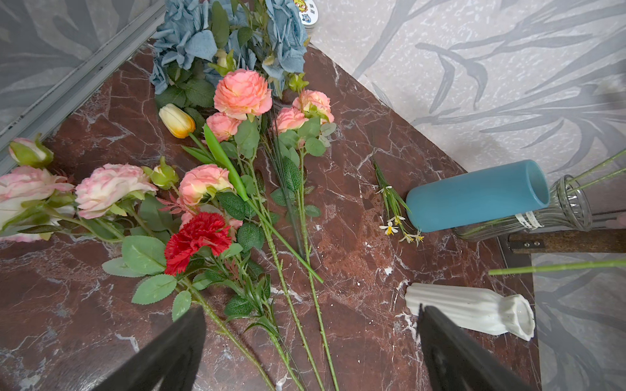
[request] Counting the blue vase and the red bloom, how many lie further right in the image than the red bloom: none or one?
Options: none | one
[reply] one
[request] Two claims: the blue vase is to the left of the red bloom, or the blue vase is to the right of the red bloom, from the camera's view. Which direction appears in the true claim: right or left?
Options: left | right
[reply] right
